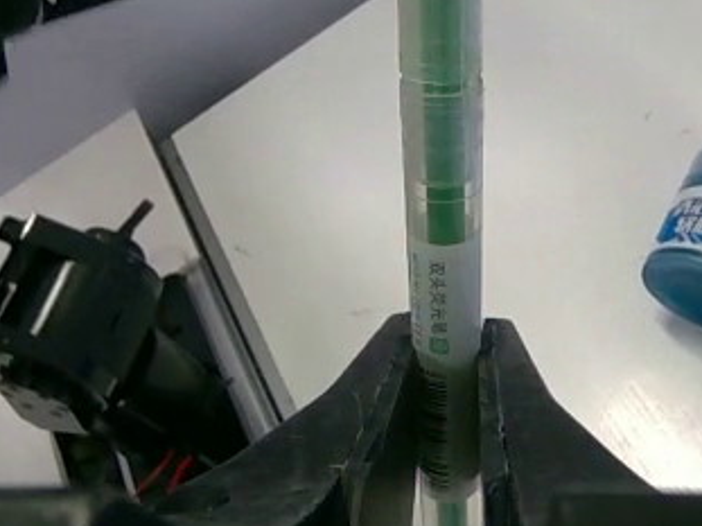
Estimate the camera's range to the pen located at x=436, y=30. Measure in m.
That's 0.099 metres.

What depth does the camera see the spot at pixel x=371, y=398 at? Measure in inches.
Looks like 4.2 inches.

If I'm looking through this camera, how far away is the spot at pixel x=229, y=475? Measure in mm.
The spot at pixel x=229, y=475 sits about 86 millimetres away.

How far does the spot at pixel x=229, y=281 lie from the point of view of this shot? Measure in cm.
58.5 centimetres from the camera.

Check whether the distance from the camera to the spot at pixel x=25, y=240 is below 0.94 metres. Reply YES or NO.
YES

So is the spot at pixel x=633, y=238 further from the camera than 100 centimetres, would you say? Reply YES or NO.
NO

